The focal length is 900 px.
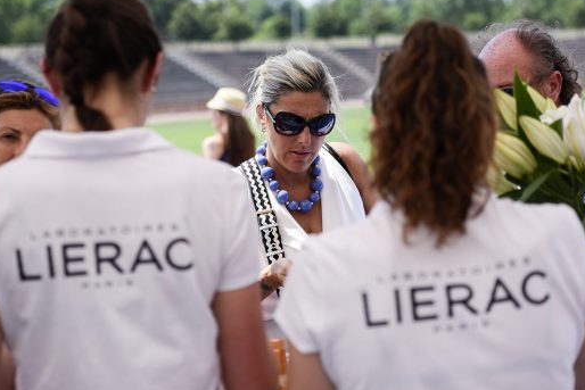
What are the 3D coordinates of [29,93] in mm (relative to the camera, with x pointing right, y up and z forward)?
(-747, 287, 2569)

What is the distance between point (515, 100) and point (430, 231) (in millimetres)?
750

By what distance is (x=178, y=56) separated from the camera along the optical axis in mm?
51808

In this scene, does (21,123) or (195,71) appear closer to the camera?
(21,123)

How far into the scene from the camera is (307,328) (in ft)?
4.57

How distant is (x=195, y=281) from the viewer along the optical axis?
1493 mm

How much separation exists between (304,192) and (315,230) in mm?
145

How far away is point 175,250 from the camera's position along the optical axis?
58.3 inches

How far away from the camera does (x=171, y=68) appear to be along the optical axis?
49.0m

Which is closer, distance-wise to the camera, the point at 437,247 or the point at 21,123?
the point at 437,247

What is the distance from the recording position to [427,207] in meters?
1.38

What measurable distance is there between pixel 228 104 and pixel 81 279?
6.18 metres

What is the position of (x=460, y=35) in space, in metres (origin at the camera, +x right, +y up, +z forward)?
(0.26, 0.25, 1.42)

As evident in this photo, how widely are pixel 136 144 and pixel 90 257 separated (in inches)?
7.9

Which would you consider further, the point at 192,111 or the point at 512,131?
the point at 192,111

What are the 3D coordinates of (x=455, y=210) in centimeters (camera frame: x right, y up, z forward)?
(25, -2, 138)

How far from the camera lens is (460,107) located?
1375mm

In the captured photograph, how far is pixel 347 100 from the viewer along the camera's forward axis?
44.3 m

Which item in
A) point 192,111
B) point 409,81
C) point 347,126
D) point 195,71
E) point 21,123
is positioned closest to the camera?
point 409,81

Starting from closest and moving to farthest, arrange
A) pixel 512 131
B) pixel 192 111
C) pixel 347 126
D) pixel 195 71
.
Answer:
pixel 512 131, pixel 347 126, pixel 192 111, pixel 195 71

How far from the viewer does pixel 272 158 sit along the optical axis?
3141 mm

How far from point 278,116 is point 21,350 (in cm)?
166

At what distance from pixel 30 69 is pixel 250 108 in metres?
42.1
